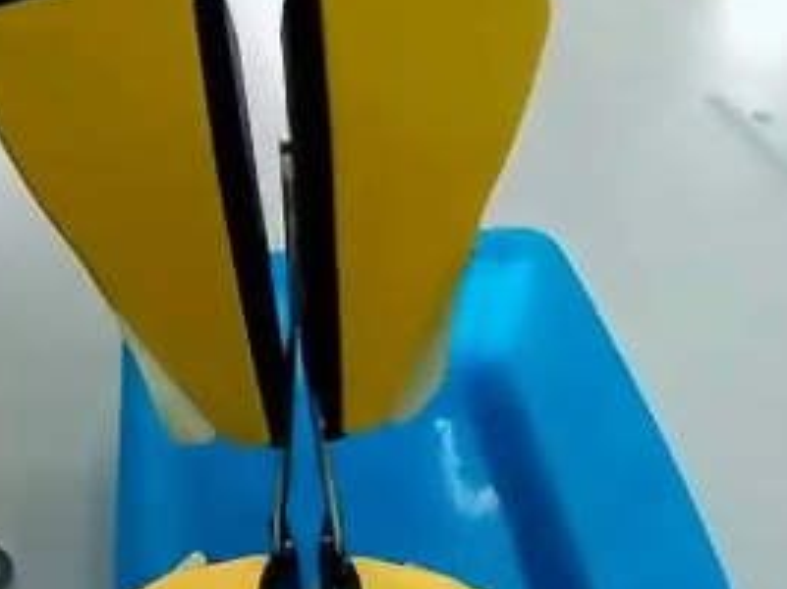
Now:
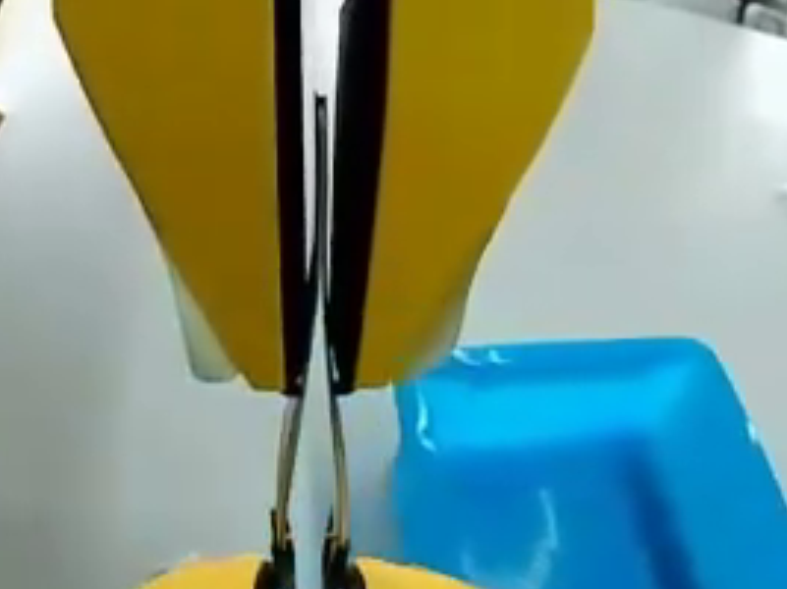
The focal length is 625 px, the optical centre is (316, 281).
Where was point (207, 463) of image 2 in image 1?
[13, 416]
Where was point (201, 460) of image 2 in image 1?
[8, 413]
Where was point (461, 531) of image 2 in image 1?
[261, 477]
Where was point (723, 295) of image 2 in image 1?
[629, 205]
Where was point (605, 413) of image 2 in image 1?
hidden
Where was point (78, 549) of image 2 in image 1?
out of view
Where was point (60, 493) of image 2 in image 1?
out of view
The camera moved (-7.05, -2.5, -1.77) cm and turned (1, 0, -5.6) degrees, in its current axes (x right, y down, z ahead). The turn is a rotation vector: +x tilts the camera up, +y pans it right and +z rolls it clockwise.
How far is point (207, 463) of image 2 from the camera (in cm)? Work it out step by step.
Same point in image 1: (13, 416)
Lens distortion: too large to triangulate
Depth by eye ~ 21.2 cm
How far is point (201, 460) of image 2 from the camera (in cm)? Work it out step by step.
Same point in image 1: (8, 413)
Lens distortion: too large to triangulate
Depth by eye ~ 21.3 cm
